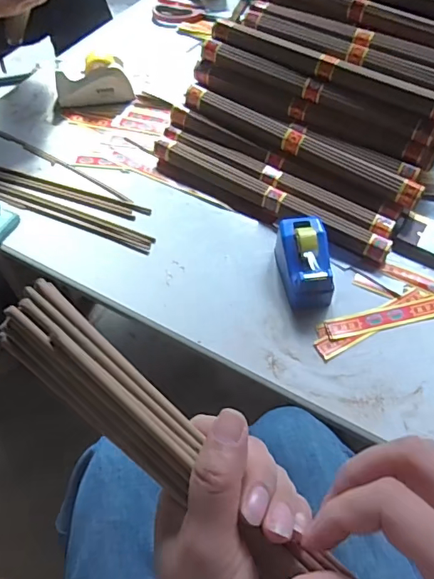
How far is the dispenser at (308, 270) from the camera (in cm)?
55.3
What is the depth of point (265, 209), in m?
0.608
